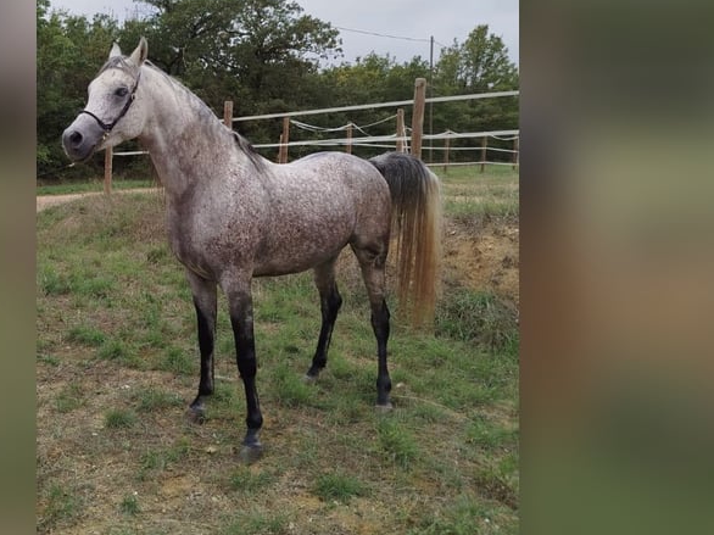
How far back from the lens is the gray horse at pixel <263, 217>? 322.0 centimetres
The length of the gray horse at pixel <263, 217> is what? 215.0 centimetres
